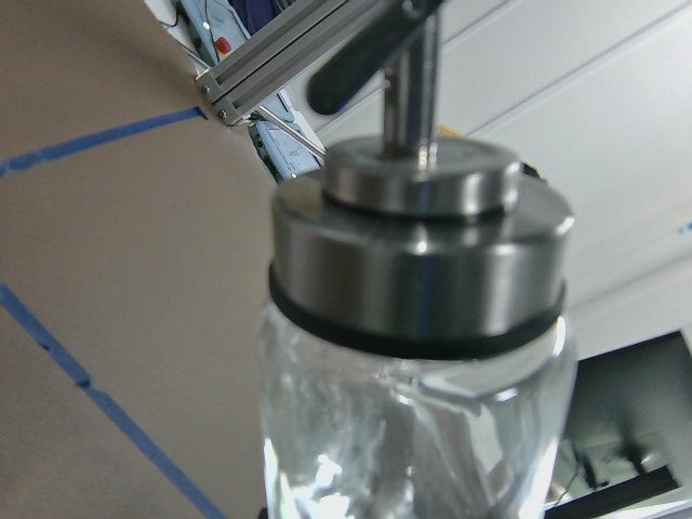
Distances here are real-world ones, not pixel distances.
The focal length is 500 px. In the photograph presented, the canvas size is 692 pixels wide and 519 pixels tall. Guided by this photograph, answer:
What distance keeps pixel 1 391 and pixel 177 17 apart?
32.01 inches

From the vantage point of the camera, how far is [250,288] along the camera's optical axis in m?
0.474

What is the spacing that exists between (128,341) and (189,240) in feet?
0.425

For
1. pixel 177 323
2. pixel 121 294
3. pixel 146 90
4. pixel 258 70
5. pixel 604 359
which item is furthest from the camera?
pixel 604 359

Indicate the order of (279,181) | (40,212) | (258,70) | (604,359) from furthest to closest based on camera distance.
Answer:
1. (279,181)
2. (604,359)
3. (258,70)
4. (40,212)

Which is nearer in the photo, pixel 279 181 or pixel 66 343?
pixel 66 343

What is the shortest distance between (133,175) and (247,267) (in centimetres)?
13.5

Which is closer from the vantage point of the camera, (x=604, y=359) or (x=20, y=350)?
(x=20, y=350)

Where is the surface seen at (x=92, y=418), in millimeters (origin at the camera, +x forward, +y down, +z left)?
(274, 89, 140)

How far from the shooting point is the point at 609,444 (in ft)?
2.898

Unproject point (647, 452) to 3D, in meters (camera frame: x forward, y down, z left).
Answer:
(0.882, 0.345, -0.531)

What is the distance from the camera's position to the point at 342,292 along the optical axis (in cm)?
26.6

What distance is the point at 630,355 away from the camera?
761mm

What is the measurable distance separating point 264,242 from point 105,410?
0.284 metres

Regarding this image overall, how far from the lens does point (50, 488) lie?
9.36 inches

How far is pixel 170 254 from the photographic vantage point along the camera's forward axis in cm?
40.0

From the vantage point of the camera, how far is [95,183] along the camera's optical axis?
36.8 cm

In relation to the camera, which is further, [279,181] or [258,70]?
[279,181]

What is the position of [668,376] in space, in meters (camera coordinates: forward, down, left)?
(0.772, 0.184, -0.498)

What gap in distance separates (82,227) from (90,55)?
0.194m

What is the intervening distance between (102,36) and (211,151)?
14.5 centimetres

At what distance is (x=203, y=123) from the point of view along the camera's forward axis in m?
0.557

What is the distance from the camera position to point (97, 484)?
10.16 inches
